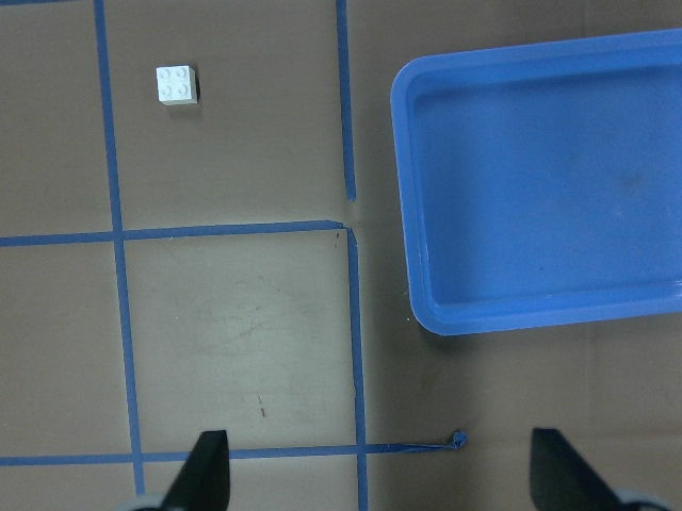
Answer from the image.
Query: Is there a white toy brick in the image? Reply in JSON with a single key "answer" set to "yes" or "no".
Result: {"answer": "yes"}
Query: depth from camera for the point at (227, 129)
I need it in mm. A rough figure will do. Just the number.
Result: 497
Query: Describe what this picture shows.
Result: A robot gripper is above a brownish-grey surface marked with lines of blue tape, with a small white toy brick at the upper left and a blue tray at the right.
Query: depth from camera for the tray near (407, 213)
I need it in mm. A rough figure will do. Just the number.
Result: 471
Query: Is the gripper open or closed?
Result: The gripper is open.
